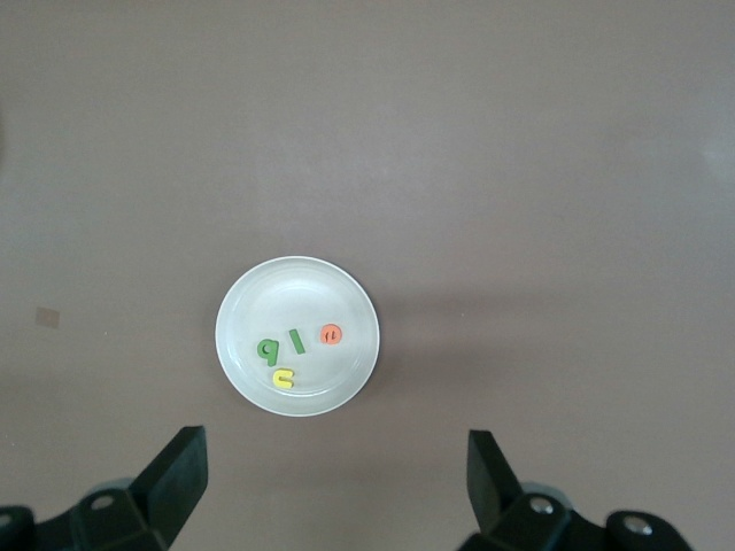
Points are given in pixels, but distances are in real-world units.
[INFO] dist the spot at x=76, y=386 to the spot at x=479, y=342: 0.52 m
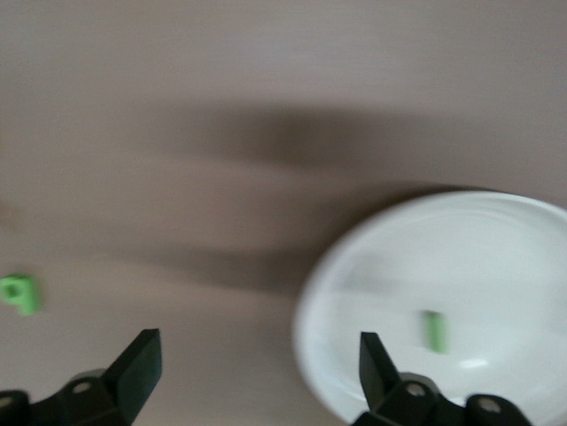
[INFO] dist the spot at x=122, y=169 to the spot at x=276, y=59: 0.12 m
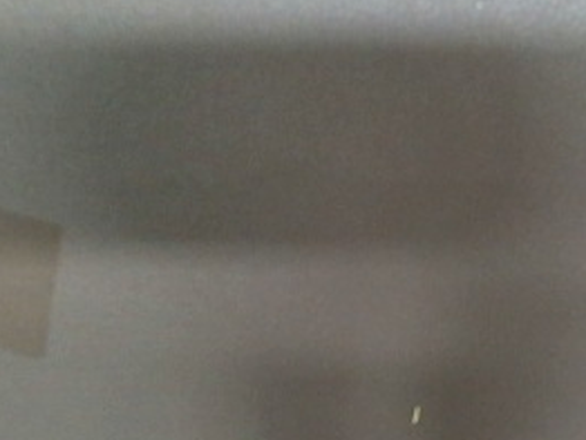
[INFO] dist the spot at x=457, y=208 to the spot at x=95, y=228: 0.06 m
